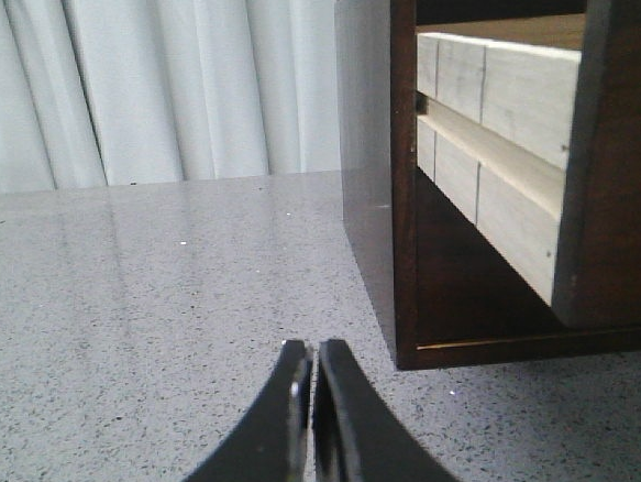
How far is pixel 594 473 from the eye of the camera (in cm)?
23.1

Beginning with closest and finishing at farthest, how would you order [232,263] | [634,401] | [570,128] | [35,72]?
1. [570,128]
2. [634,401]
3. [232,263]
4. [35,72]

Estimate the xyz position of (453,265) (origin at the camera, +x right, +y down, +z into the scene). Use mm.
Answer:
(70, 13, 286)

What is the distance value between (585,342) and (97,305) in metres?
0.333

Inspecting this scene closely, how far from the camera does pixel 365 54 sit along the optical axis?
12.51 inches

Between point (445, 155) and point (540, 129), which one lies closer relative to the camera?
point (540, 129)

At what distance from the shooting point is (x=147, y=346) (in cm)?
35.0

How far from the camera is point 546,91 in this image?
0.130 m

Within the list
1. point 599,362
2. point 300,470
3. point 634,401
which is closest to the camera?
point 300,470

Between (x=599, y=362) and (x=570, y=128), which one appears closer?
(x=570, y=128)

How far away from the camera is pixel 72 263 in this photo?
497 millimetres

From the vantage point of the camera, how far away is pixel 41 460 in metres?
0.259

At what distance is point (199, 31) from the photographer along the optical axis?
70.0 cm

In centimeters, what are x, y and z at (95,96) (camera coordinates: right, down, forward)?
(-30.2, -19.4, 72.3)

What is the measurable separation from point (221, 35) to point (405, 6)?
0.518 meters

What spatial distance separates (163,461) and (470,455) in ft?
0.455

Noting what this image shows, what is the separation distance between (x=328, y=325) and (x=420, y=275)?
0.096 metres

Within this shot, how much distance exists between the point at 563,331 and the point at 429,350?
7.4cm

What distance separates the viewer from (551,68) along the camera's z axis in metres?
0.127

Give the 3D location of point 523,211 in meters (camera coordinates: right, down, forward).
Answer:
(0.056, -0.008, 0.149)

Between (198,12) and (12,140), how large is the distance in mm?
313

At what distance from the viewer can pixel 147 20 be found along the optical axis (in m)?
0.699

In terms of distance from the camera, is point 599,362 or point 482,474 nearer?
point 482,474
